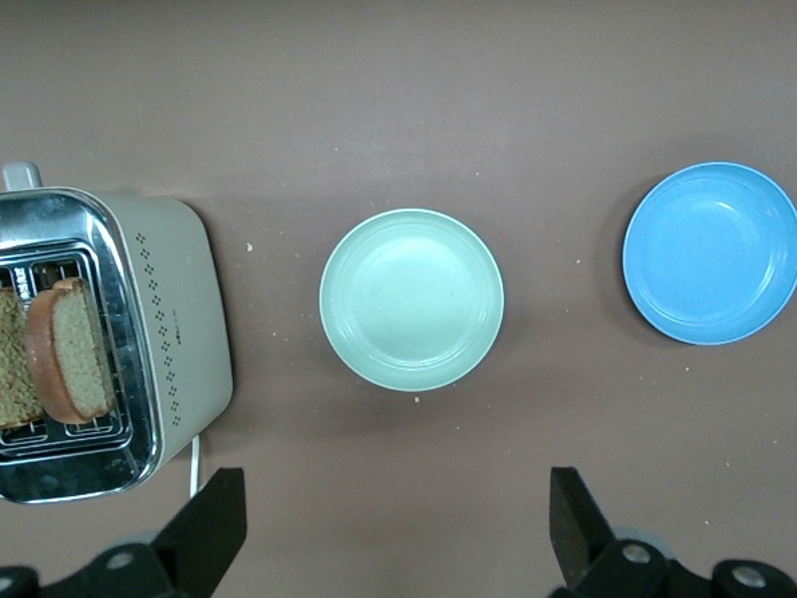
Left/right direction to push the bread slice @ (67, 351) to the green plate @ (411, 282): right.
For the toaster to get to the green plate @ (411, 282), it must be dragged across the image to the right.
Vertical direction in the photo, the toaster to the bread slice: down.
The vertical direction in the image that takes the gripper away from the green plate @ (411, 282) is down.
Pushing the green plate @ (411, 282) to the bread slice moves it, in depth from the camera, closer
